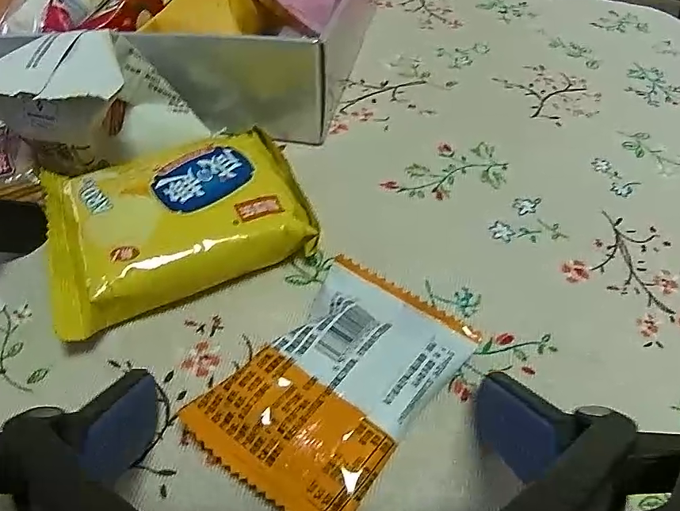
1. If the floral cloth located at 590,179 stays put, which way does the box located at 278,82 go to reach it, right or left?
right
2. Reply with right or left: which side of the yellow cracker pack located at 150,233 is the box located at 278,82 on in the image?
right
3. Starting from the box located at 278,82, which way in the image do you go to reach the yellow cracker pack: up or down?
down
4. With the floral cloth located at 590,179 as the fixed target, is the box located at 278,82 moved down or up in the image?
down
